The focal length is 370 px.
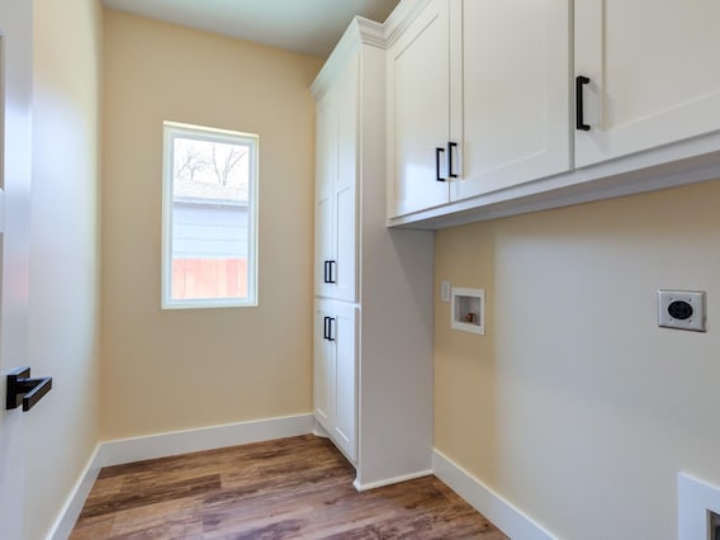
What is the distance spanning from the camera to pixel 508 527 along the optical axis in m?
1.74

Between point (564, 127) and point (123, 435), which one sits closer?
point (564, 127)

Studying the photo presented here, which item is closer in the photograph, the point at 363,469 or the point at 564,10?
the point at 564,10

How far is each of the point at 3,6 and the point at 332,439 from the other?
2503mm

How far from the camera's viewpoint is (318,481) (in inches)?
86.5

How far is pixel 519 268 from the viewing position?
5.73ft

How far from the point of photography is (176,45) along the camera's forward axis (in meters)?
2.56

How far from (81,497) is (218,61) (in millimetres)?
2823

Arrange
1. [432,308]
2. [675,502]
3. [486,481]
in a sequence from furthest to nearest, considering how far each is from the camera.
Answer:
[432,308] > [486,481] > [675,502]

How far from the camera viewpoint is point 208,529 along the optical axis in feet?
5.87

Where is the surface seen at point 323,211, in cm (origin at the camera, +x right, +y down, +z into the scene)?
(-26, -43, 271)

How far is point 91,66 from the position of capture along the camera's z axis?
6.82ft

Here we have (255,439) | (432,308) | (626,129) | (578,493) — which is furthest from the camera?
(255,439)

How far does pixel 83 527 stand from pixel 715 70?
287 cm

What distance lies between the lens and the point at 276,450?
2.59 meters

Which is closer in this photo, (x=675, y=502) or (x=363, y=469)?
(x=675, y=502)

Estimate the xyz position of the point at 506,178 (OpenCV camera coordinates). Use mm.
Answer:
(526, -331, 1348)

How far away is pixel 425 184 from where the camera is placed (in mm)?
1818

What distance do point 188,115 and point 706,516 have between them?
321 centimetres

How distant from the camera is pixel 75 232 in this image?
6.00ft

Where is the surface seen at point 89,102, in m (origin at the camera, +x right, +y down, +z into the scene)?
(-1.50, -0.93, 2.04)

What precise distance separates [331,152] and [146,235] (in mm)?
1368

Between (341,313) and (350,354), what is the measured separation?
271 mm
